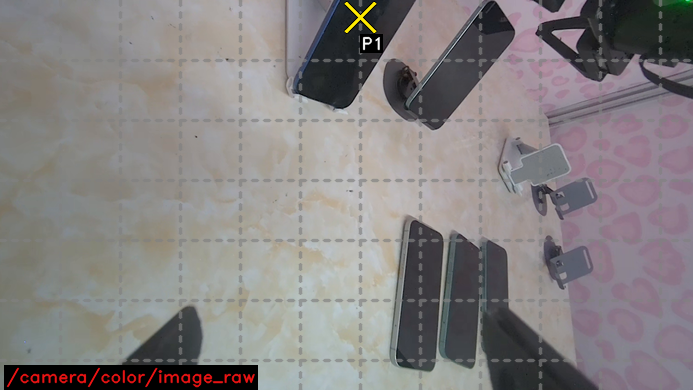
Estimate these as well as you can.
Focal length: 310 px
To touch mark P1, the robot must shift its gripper 0.020 m to the right, 0.064 m up and 0.225 m forward.
